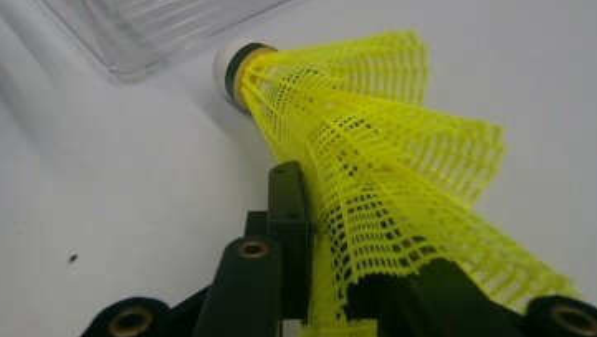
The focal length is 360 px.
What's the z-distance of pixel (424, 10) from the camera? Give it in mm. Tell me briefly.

Depth: 215 millimetres.

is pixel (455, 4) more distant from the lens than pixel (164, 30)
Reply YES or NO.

YES

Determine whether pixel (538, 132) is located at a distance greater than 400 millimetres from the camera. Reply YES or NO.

NO

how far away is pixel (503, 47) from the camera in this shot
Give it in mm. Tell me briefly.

201 millimetres.

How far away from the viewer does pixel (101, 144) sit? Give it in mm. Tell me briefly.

139 millimetres from the camera.

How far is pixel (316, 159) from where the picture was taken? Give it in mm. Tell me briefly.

That's 90 millimetres.

